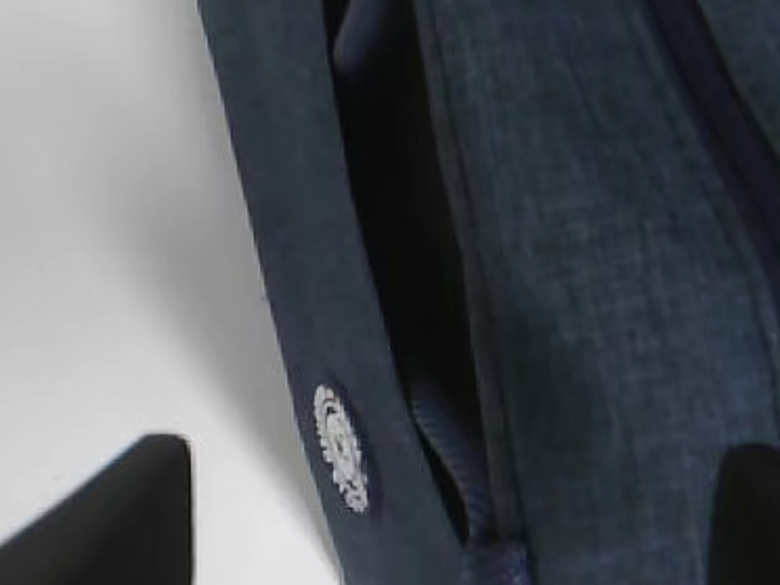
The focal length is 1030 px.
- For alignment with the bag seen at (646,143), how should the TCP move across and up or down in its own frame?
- Move 2.5cm right and 3.5cm up.
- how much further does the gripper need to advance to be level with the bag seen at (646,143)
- 3.3cm from the fingertips.
